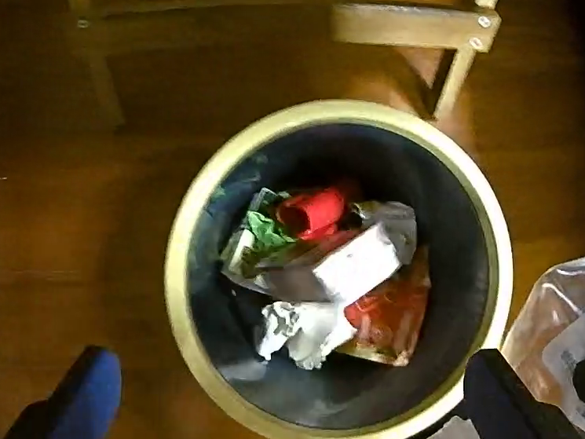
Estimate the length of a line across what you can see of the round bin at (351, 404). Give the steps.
Physical size ≈ 24.1 cm
Edge pixels: (239, 421), (435, 128)
Size in pixels = √((435 − 239)² + (421 − 128)²) = 353 px
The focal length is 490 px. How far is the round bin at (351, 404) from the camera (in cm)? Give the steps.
Depth = focal length × physical size ÷ size in pixels = 490 × 24.1 ÷ 353 = 33.5 cm
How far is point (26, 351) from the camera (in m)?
0.51
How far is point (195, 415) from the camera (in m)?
0.54
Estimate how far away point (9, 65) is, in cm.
51.9
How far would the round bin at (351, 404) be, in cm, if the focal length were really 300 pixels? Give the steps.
Depth = focal length × physical size ÷ size in pixels = 300 × 24.1 ÷ 353 = 20.5 cm
